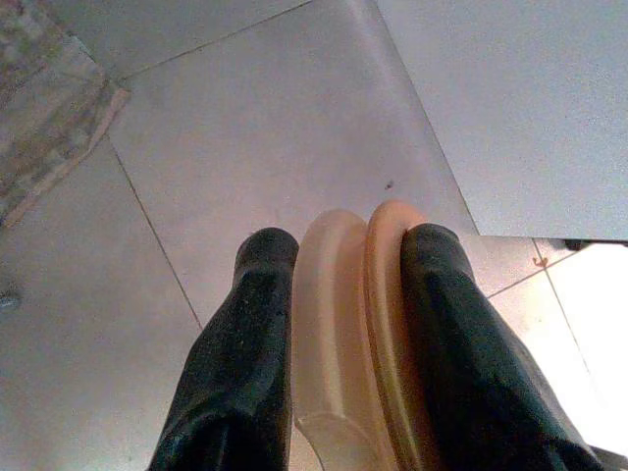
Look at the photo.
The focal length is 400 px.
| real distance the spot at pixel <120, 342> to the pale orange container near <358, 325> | 681 millimetres |
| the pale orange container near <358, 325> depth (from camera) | 78 millimetres |
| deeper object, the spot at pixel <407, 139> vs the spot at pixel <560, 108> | the spot at pixel <407, 139> |
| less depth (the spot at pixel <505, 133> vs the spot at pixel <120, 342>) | the spot at pixel <505, 133> |
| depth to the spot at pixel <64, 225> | 647 millimetres |
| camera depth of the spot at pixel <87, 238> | 650 millimetres |
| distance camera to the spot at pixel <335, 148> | 669 millimetres |
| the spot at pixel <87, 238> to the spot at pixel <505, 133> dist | 649 millimetres |
